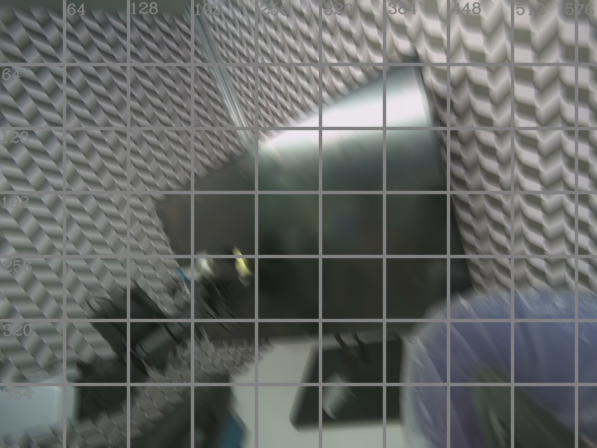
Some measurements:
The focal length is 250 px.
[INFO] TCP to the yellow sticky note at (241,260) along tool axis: 0.352 metres
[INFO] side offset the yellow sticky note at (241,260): left: 0.181 metres
